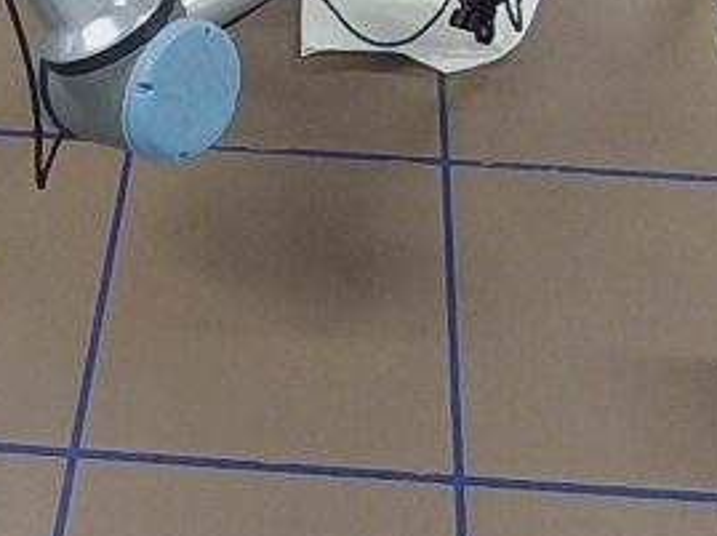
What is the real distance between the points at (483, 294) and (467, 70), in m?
0.338
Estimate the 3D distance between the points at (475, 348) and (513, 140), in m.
0.305
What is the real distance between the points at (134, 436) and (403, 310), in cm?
33.0
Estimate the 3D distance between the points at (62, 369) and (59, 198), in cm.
22.6
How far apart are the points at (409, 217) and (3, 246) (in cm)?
48.7
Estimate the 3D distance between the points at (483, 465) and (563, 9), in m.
0.685
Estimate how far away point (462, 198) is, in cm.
121.0
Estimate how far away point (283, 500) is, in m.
0.999
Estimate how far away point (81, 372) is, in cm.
107.9
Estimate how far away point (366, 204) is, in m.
1.205
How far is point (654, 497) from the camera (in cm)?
100.1
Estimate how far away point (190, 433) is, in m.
1.036
